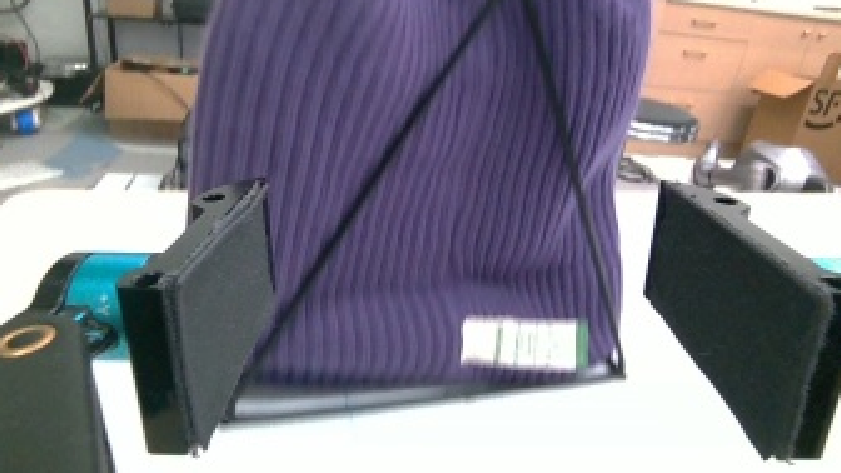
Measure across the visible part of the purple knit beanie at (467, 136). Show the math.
Actual size ≈ 17.0 cm
Opposite edges: (193, 136), (624, 136)
Apparent size = 624 - 193 = 431 px
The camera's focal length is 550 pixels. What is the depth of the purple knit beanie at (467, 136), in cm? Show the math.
Depth = focal length * actual size / apparent size = 550 * 17.0 / 431 = 21.7 cm
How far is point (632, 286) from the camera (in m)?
0.353
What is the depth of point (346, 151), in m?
0.190
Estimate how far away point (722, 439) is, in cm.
23.8
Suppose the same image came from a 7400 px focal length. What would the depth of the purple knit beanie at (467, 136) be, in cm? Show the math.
Depth = focal length * actual size / apparent size = 7400 * 17.0 / 431 = 291.9 cm
